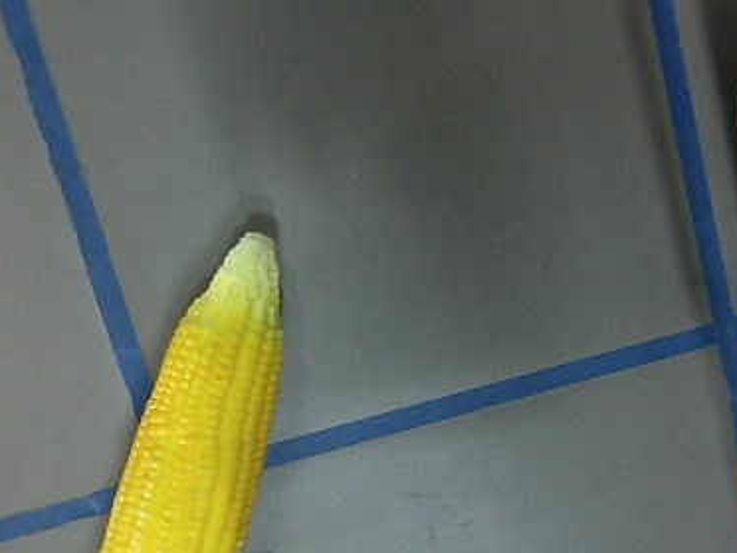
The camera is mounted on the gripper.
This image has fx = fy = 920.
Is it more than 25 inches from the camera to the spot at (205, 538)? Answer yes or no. no
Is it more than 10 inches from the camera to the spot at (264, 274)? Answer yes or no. yes
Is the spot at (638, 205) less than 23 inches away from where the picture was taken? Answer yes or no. yes
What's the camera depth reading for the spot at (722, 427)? It's 14.1 inches away.
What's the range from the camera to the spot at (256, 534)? 14.0 inches from the camera.
